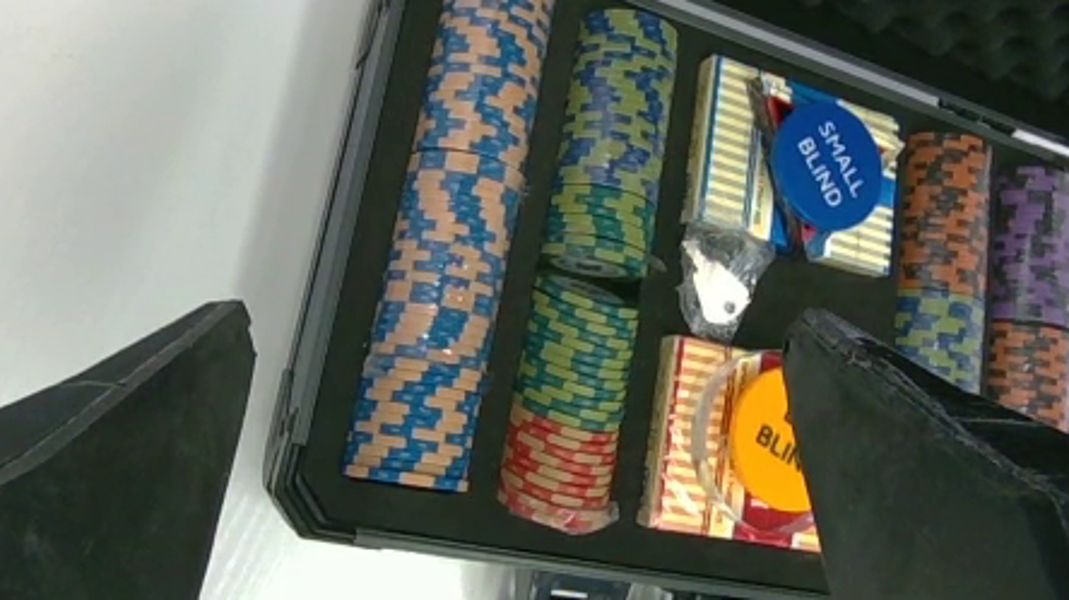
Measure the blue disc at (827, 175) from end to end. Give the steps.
True span ≈ 4.8 cm
Opposite edges: (827, 104), (827, 230)
Span in the image = 230 - 104 = 126 px
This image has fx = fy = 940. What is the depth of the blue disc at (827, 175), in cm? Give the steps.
Depth = focal length × true span / span in the image = 940 × 4.8 / 126 = 35.8 cm
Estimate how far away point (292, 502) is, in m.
0.28
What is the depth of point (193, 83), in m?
0.34
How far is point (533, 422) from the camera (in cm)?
30.3
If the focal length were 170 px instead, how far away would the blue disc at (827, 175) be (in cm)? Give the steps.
Depth = focal length × true span / span in the image = 170 × 4.8 / 126 = 6.5 cm
